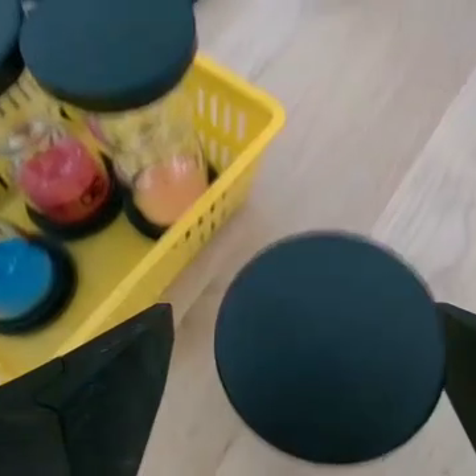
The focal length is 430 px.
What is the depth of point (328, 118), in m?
0.22
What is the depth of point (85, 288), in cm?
18.7
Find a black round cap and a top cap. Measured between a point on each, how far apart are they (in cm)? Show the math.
Black round cap: pixel (329, 335), depth ~ 8.6 cm
Top cap: pixel (110, 48), depth ~ 10.8 cm
Offset in the image plane ~ 8.5 cm
Depth offset = 10.8 - 8.6 = 2.2 cm
Total distance = sqrt(offset in the image plane**2 + depth offset**2) = sqrt(8.5**2 + 2.2**2) = 8.8 cm
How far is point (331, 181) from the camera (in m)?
0.21
